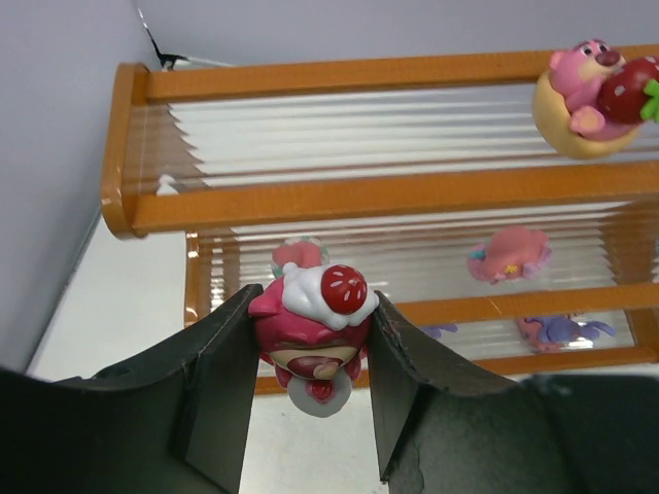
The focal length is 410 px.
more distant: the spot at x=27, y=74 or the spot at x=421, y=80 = The spot at x=27, y=74.
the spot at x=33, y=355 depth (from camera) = 50 centimeters.
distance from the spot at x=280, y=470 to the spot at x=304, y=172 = 34 centimeters.
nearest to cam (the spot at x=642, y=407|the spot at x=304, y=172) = The spot at x=642, y=407.
